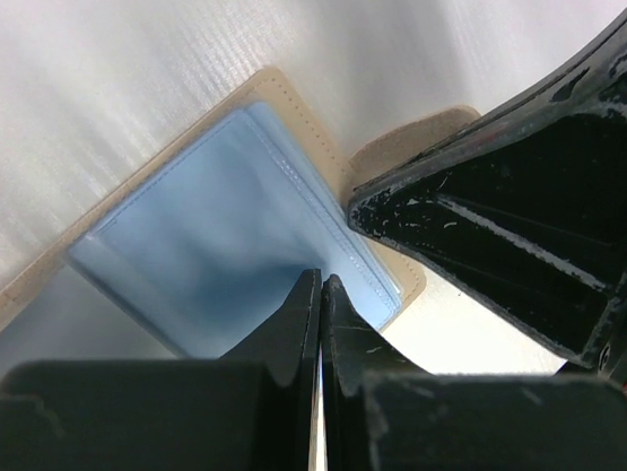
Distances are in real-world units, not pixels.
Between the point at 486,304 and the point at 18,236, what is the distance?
0.426ft

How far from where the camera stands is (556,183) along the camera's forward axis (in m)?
0.10

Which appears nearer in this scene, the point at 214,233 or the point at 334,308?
the point at 334,308

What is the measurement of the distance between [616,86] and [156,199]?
113 mm

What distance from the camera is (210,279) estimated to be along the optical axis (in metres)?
0.14

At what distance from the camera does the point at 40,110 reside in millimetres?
115

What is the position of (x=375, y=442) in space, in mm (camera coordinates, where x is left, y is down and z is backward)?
(-4, 15, -31)

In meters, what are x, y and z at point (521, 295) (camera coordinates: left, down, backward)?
(-0.057, 0.016, -0.119)

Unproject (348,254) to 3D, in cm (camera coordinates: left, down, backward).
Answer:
(-1.2, 0.7, -15.6)

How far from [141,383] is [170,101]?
0.11m

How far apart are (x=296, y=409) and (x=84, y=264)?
103 millimetres

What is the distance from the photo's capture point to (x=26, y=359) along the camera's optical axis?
12.6cm

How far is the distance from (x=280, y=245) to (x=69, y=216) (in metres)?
0.06

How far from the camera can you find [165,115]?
12.8 cm

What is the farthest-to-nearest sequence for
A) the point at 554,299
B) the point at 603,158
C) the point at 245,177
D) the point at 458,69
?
the point at 458,69 > the point at 245,177 > the point at 554,299 > the point at 603,158

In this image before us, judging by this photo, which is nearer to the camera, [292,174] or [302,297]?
[302,297]

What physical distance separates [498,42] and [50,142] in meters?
0.16

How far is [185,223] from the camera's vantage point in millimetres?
133

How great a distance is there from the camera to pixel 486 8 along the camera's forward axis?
0.537 feet

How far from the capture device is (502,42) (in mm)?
170

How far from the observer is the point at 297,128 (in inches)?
5.64

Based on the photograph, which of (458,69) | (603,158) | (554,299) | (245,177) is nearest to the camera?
(603,158)

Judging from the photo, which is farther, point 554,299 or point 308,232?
point 308,232
